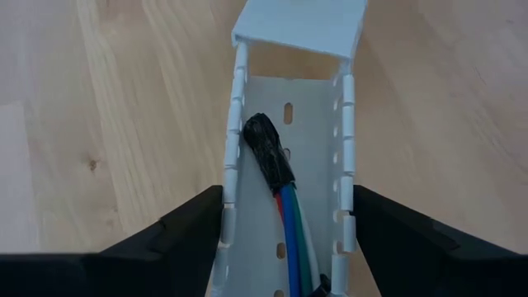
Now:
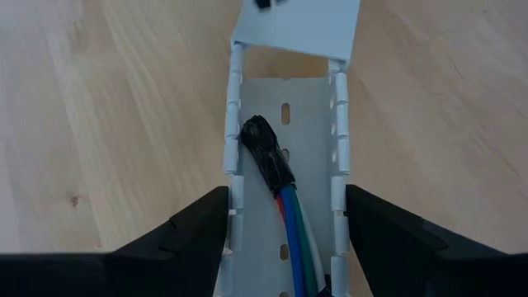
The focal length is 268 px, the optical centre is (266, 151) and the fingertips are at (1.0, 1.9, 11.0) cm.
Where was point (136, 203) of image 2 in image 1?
[156, 173]
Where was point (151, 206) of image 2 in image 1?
[170, 177]
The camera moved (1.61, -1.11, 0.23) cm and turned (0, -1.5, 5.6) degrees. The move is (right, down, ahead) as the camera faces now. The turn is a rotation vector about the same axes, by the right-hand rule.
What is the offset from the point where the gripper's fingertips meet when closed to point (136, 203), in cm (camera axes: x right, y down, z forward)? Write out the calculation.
Match in image 1: (156, 173)
Lens distortion: small
With the camera's turn undone = (156, 173) rotated by (0, 1.5, -5.6) degrees = (167, 183)
Shift in x = 167 - 136 = 31 px
Pixels from centre = 167 - 266 = -99 px
Depth = (focal length · move right - pixels from centre · move ahead) / shift = (268 · 1.61 - (-99) · 0.23) / 31 = (431.48 - (-22.77)) / 31 = 454.25 / 31 = 14.7 cm
Right of the camera = (x - centre x) · depth / focal length = (136 - 266) · 14.7 / 268 = -7.1 cm
Down from the camera = (y - centre y) · depth / focal length = (203 - 151) · 14.7 / 268 = 2.9 cm
From the fingertips = (right, down, depth) - fingertips = (-7.1, 2.9, 14.7) - (1.0, 1.9, 11.0) = (-8.1, 1.0, 3.7) cm
Would the fingertips close on that exact spot? no
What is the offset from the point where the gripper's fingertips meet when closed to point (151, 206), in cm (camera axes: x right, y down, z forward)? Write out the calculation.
Match in image 1: (170, 177)
Lens distortion: small
With the camera's turn undone = (170, 177) rotated by (0, 1.5, -5.6) degrees = (181, 186)
Shift in x = 181 - 151 = 30 px
Pixels from centre = 181 - 266 = -85 px
Depth = (focal length · move right - pixels from centre · move ahead) / shift = (268 · 1.61 - (-85) · 0.23) / 30 = (431.48 - (-19.55)) / 30 = 451.03 / 30 = 15.0 cm
Right of the camera = (x - centre x) · depth / focal length = (151 - 266) · 15.0 / 268 = -6.4 cm
Down from the camera = (y - centre y) · depth / focal length = (206 - 151) · 15.0 / 268 = 3.1 cm
From the fingertips = (right, down, depth) - fingertips = (-6.4, 3.1, 15.0) - (1.0, 1.9, 11.0) = (-7.4, 1.2, 4.0) cm
Would the fingertips close on that exact spot? no
